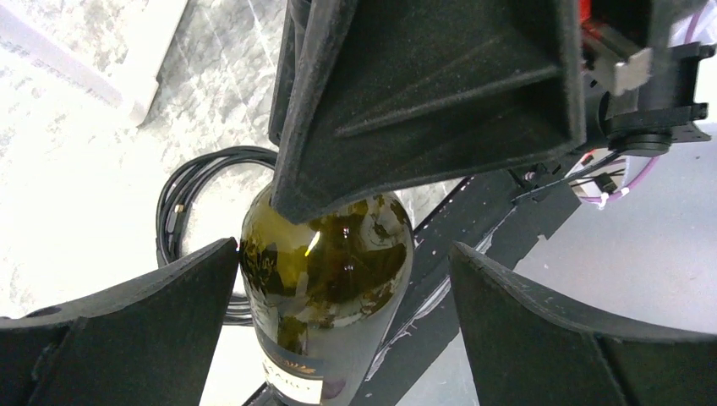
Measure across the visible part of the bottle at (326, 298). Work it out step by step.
Actual size ≈ 6.1 cm
Endpoints: (247, 292), (397, 304)
Apparent size = √((397 - 247)² + (304 - 292)²) = 150 px
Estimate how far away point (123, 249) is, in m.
0.326
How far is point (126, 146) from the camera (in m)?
0.324
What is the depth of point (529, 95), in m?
0.081
